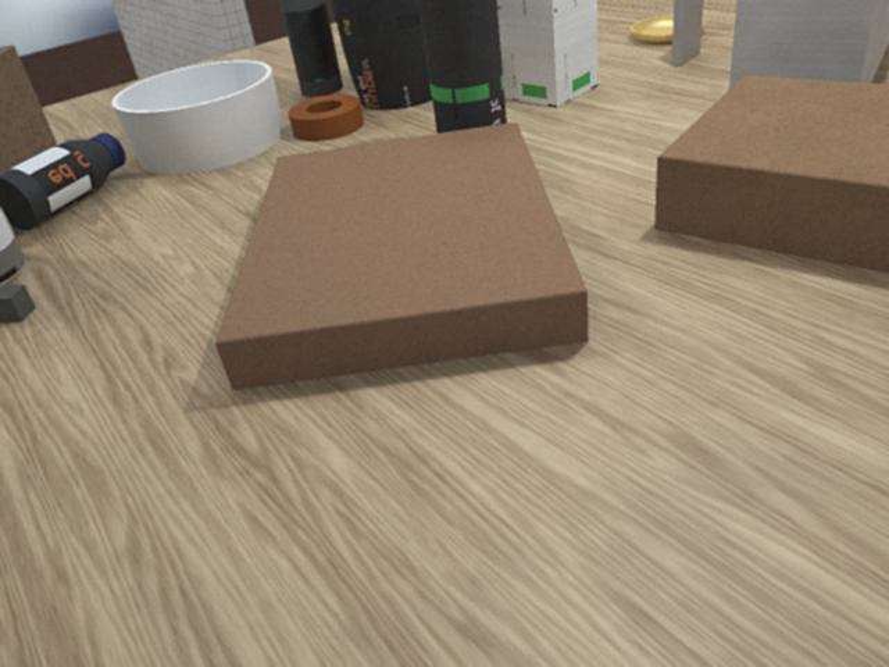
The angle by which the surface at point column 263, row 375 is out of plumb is 0°.
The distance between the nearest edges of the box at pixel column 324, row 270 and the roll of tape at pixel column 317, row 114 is 102 mm.
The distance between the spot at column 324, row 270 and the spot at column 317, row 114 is 292 mm.
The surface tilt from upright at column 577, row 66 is 0°.
